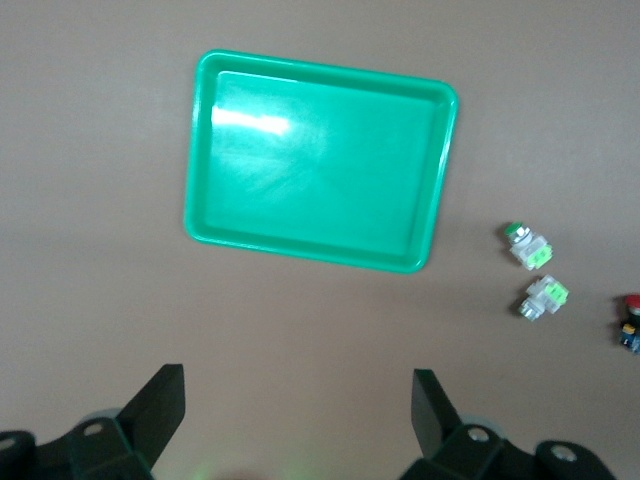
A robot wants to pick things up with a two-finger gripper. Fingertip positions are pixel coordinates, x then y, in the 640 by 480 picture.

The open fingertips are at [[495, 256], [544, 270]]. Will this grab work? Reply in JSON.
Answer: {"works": false, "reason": "slips"}

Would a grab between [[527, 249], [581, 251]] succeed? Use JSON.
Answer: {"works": false, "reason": "finger_hits_object"}

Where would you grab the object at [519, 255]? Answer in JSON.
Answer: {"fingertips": [[504, 257], [540, 229]]}

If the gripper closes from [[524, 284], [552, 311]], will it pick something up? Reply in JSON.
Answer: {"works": true}

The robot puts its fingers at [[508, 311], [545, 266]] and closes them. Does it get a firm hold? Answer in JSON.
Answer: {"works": false, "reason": "slips"}

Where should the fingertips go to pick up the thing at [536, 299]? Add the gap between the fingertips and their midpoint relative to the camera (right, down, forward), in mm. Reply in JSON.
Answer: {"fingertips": [[520, 319], [558, 275]], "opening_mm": 81, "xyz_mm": [309, 76, 551]}

